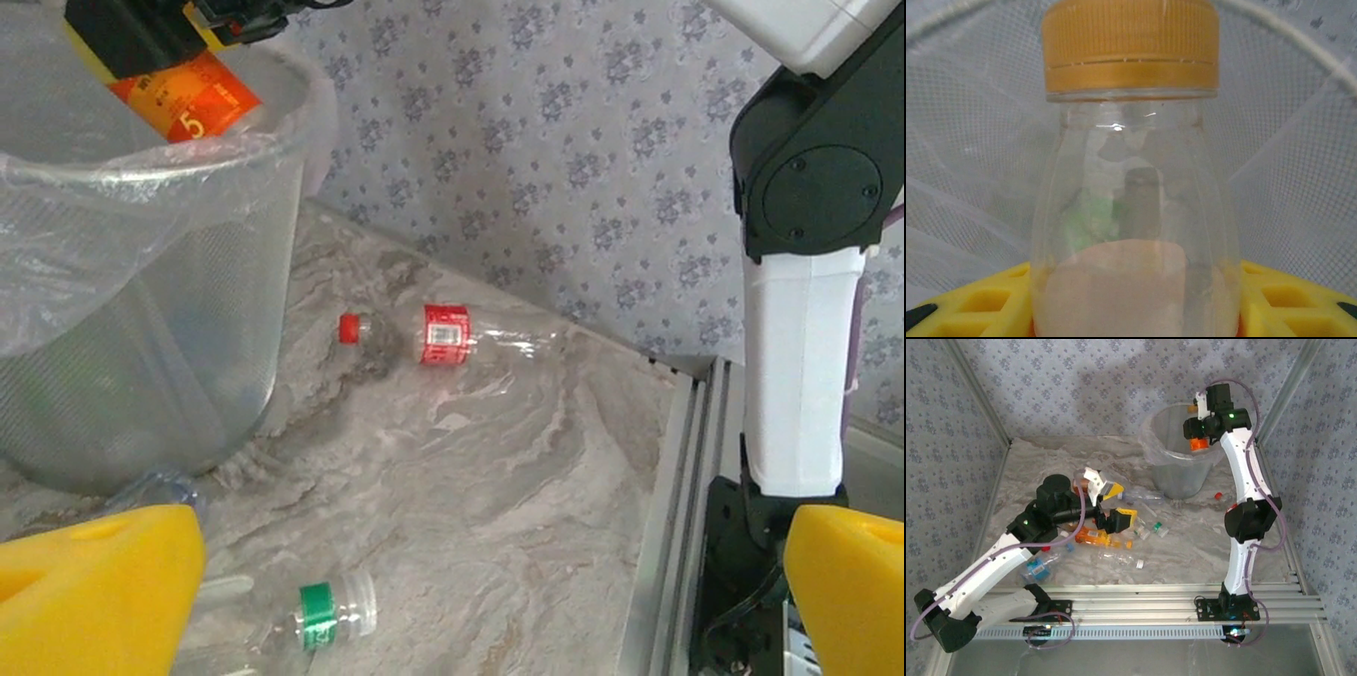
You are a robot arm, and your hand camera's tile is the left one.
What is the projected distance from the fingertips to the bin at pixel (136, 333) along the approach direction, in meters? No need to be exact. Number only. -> 0.23
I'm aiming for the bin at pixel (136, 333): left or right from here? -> left
